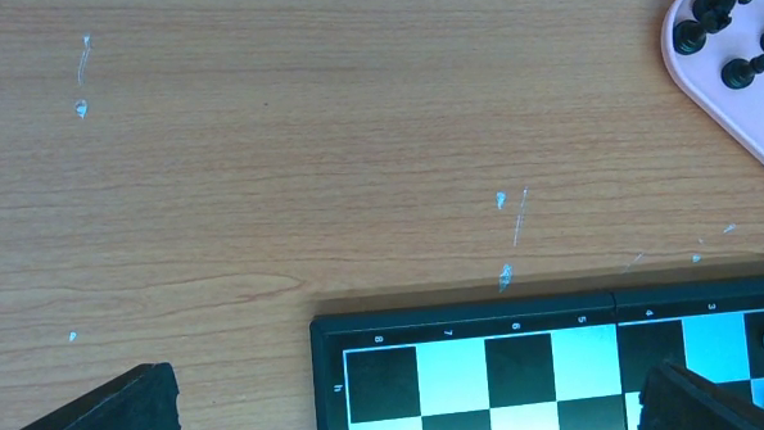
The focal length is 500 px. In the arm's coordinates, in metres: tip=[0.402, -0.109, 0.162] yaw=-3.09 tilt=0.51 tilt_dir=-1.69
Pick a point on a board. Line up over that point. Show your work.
Board: pixel (494, 411)
Spot straight below the gripper: (383, 312)
Gap right in the picture: about 0.051 m
Gap up in the picture: about -0.046 m
Picture right, in the arm's axes = (cos(yaw), sin(yaw)) = (cos(-3.09), sin(-3.09)) = (-0.999, -0.052)
Picture up, in the arm's axes = (-sin(yaw), cos(yaw)) = (0.052, -0.999)
Move = gap right * picture right + gap up * picture up = 0.051 * (-0.999, -0.052) + (-0.046) * (0.052, -0.999) = (-0.053, 0.043) m
New position = tip + move = (0.402, -0.109) + (-0.053, 0.043) = (0.349, -0.066) m
Length of the move = sqrt((-0.053)^2 + 0.043^2) = 0.068 m
Lined up before the move (within 0.02 m)? 0.068 >= 0.02, so no
